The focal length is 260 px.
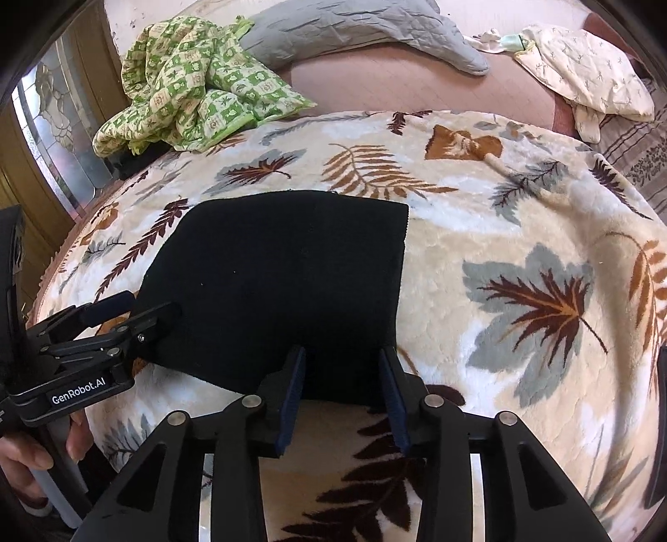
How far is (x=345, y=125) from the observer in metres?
0.387

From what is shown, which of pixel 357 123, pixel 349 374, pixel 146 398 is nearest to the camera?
pixel 349 374

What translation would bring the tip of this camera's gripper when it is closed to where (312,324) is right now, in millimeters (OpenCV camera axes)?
(-15, -17, 5)

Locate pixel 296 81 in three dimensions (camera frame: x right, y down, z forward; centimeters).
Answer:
(-10.4, -49.4, 46.0)

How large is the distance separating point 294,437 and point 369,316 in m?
0.085

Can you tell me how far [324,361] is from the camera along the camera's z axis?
0.130 metres

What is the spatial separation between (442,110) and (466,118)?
0.288ft

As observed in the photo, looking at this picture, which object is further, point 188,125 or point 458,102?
point 188,125

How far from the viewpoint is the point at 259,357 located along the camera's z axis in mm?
134

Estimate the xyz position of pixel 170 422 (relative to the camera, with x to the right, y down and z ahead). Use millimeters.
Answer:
(-55, 44, 62)

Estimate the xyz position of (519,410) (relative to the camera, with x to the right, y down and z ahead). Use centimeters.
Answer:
(11.0, 7.5, 11.6)

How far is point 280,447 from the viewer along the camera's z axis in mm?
67

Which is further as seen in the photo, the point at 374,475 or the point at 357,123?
the point at 357,123

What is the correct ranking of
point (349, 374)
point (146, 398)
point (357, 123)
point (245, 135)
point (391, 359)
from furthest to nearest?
point (245, 135), point (357, 123), point (146, 398), point (349, 374), point (391, 359)

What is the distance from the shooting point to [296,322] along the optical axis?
13.6cm

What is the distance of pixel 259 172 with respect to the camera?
12.98 inches

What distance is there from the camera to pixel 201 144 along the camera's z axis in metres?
0.429

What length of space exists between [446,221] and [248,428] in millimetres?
224

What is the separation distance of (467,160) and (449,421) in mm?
335

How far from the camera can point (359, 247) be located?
0.148m

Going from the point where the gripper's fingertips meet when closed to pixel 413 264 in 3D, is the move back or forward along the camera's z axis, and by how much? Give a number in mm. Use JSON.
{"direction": "forward", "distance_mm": 66}

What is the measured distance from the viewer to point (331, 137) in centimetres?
36.4

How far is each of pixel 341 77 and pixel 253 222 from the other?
0.507 meters

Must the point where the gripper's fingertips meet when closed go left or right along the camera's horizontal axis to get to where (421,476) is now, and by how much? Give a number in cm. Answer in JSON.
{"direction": "right", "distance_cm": 4.2}

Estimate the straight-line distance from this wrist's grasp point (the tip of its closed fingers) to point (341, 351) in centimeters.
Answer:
0.4

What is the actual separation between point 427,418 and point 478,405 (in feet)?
0.262
